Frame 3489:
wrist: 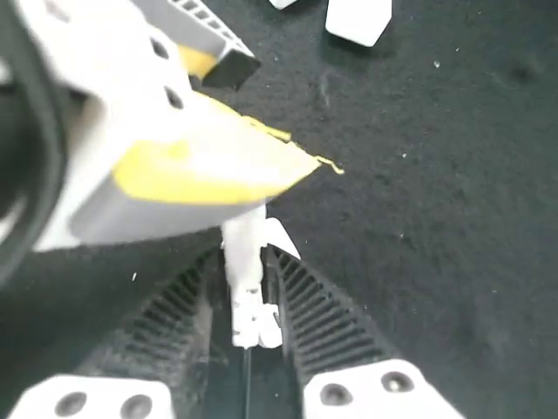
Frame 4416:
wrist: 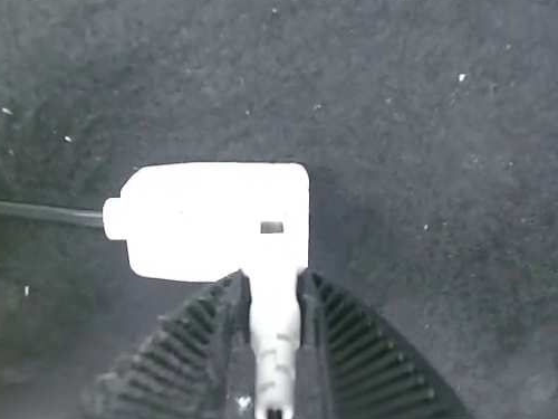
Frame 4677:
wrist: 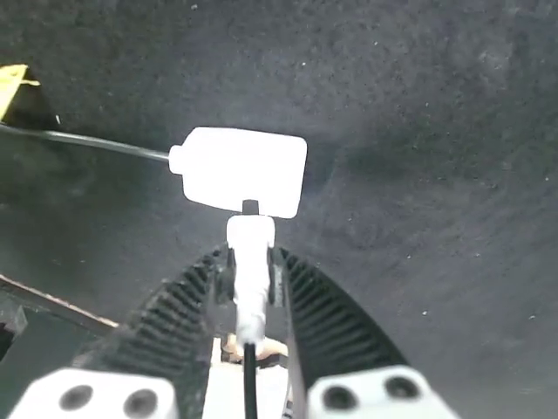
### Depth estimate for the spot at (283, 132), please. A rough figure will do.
I'd say 6 inches.

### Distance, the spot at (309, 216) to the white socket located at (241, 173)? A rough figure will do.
2 inches or so.

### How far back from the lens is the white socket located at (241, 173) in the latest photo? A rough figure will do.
Somewhere near 6 inches.

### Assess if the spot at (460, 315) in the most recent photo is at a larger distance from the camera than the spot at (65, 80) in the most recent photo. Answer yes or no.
Yes

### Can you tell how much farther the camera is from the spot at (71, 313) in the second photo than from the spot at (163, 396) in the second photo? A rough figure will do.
Approximately 4 inches.

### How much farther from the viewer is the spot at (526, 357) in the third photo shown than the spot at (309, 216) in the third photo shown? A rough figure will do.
Estimated 2 inches.

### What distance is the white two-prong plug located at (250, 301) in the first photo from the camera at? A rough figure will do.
5 inches, roughly.

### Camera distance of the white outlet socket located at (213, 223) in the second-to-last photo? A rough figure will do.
Roughly 5 inches from the viewpoint.

